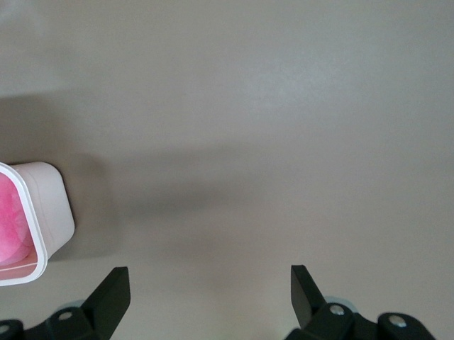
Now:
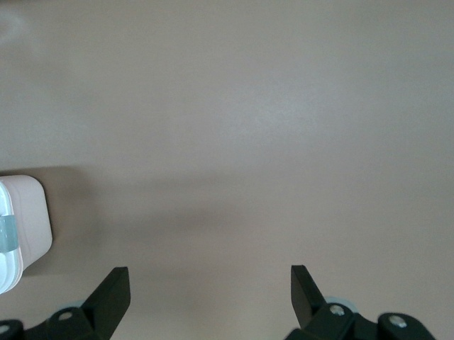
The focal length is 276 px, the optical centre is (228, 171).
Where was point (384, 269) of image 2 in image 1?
[426, 249]
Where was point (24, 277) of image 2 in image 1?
[52, 263]
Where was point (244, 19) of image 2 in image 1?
out of view
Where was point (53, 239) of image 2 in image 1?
[76, 224]
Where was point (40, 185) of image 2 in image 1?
[57, 171]
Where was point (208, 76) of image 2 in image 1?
[225, 42]
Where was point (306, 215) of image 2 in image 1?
[337, 193]
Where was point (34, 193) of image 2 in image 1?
[51, 180]
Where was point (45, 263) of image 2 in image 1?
[70, 248]
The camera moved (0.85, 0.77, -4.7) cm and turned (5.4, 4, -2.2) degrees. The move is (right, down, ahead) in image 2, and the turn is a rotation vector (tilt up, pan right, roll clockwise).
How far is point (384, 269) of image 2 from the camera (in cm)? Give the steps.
In image 1: (426, 249)
Lens distortion: small
Without the rotation = (426, 249) rotated by (-5.4, -4, 2.2) degrees = (400, 281)
Disparity in x = 400 − 384 = 16 px
Pixels from centre = 400 − 228 = 172 px
Depth = (focal length × move right − pixels from centre × move ahead) / disparity = (276 × 0.85 − 172 × (-4.7)) / 16 = (234.6 − (-808.4)) / 16 = 1043 / 16 = 65.2 cm
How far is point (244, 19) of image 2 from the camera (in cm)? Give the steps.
In image 1: out of view, so can't triangulate
Depth ≈ 59.3 cm
